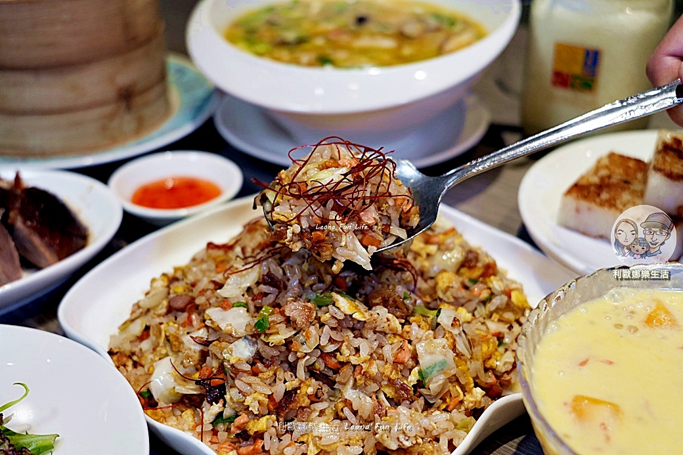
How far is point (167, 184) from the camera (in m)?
0.543
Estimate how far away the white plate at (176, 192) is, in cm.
55.5
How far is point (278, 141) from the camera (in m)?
0.641
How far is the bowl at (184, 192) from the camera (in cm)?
55.5
